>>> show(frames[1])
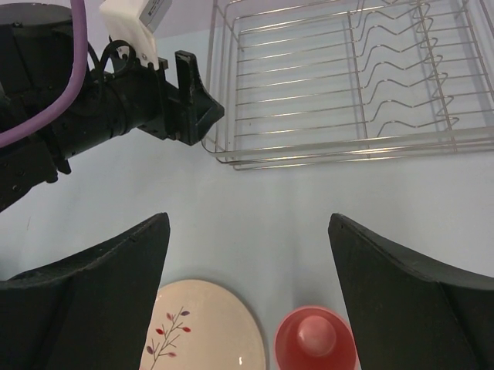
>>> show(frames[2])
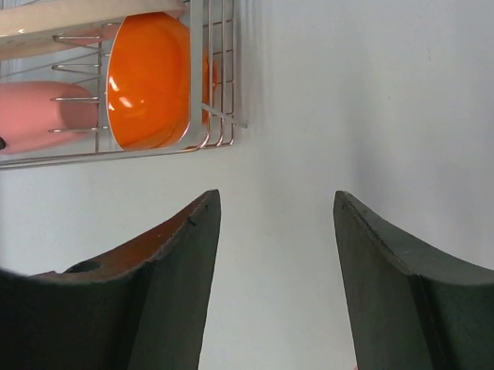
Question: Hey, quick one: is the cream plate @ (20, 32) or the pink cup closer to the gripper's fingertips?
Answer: cream plate

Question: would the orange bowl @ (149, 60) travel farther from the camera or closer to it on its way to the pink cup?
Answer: farther

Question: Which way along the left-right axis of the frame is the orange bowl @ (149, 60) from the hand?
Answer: left

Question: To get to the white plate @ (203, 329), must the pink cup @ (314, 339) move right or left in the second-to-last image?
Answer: left

